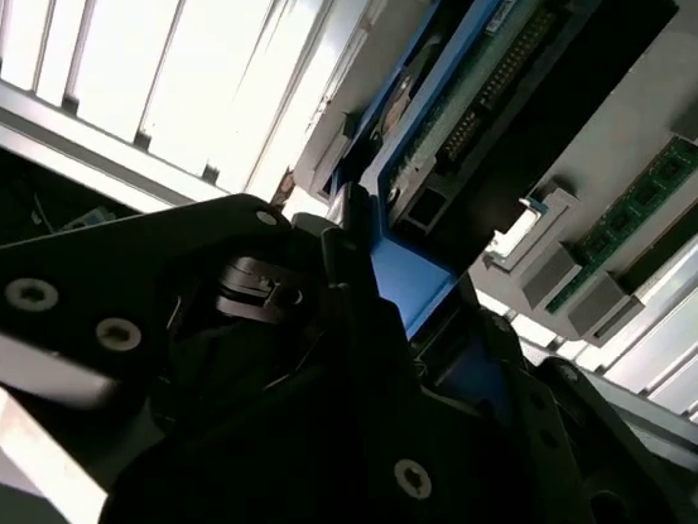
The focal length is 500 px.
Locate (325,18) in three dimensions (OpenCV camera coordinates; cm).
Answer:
(-1.1, -11.5, 23.6)

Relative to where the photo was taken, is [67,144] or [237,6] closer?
[237,6]

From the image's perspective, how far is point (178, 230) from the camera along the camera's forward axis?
0.312ft

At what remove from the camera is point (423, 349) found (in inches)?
5.44

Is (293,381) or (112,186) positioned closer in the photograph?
(293,381)

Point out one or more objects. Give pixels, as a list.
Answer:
- disk (480, 78)

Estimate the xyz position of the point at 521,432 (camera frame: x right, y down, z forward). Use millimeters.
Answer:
(30, 29, 85)

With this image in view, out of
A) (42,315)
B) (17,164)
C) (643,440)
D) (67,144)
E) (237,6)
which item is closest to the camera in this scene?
(42,315)

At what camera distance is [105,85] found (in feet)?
0.83

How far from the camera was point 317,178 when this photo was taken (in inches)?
9.72

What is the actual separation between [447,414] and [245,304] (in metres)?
0.05

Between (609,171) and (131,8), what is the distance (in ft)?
0.81

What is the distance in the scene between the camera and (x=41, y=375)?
63 mm

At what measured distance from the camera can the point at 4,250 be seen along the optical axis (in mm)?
72

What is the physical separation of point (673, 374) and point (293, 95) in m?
0.30

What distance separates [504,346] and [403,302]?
29mm

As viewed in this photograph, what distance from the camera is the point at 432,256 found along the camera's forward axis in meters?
0.13

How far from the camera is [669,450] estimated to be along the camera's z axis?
14.38 inches
